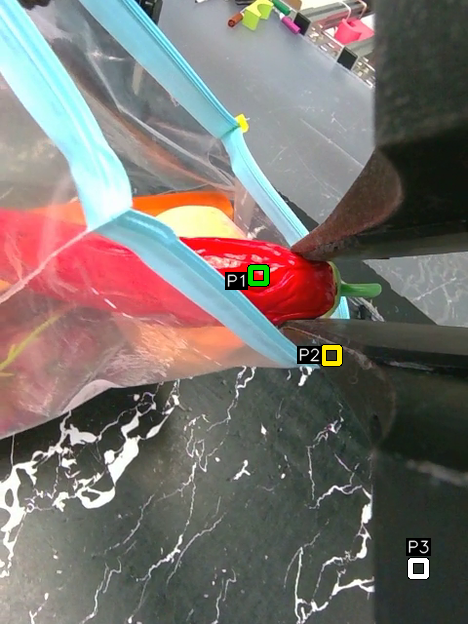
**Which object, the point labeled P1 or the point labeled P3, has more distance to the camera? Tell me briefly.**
The point labeled P1 is the farther one.

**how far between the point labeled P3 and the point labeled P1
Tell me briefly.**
My estimate is 10.1 centimeters.

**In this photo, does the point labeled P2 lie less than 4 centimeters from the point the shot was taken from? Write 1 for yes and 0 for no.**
0

